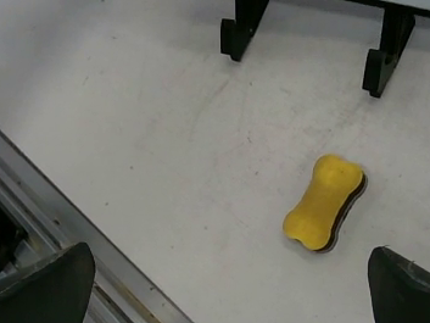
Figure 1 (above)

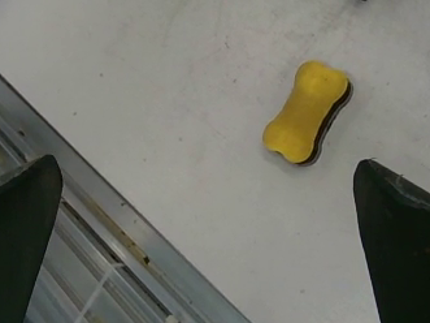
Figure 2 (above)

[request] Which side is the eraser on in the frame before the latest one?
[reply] Right
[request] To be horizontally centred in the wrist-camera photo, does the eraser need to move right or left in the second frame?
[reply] Left
